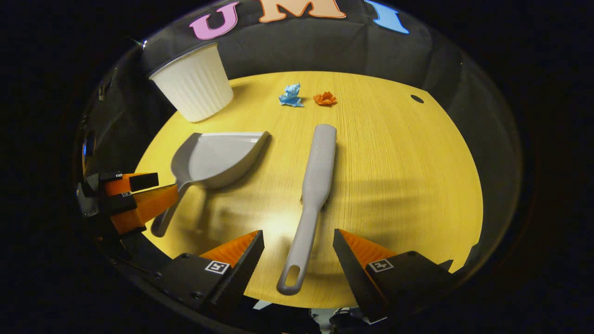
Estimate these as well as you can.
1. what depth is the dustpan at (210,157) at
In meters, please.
Around 0.276 m.
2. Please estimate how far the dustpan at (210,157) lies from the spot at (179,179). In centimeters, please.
Around 9.0 cm.
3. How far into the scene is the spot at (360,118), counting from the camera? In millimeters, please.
Around 275 mm.
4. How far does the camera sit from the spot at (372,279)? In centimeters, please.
Around 6.1 cm.
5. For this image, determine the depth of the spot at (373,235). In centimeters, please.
Around 17.6 cm.
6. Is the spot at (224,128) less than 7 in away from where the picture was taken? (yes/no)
No.
